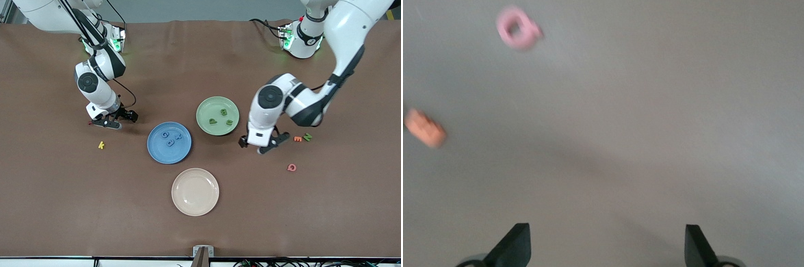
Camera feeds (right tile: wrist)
Check whether the orange letter at pixel column 425, row 128 lies right of the TCP. Write 1 for yes and 0 for no.
=> 0
In the end effector frame, what up/down move lines me up with the orange letter at pixel column 425, row 128?
=> 6.4 centimeters up
If the gripper moves 7.1 centimeters in the direction it points, is it still short of the orange letter at pixel column 425, row 128, or not? Write 1 for yes and 0 for no.
=> 1
